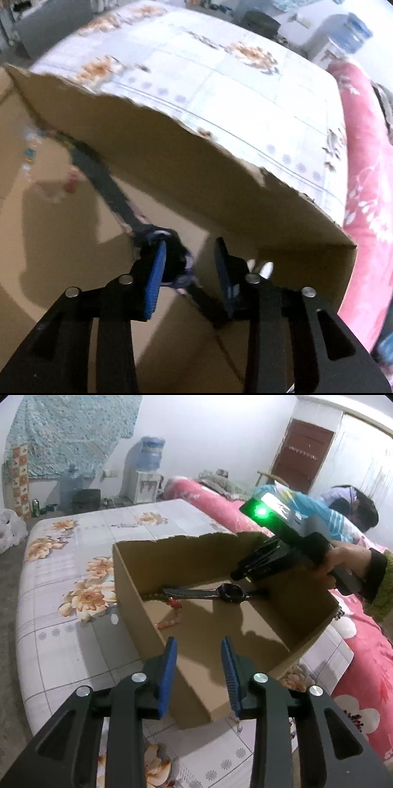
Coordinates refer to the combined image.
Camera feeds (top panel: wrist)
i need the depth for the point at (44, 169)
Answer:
Roughly 16.6 cm
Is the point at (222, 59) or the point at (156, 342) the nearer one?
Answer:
The point at (156, 342)
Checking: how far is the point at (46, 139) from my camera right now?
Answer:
Roughly 17.1 cm
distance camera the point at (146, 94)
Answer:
Roughly 21.5 cm
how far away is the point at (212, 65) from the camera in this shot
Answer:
Roughly 25.7 cm
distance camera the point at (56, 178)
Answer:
Roughly 16.8 cm
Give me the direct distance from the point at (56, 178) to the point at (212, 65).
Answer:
Roughly 28.8 cm
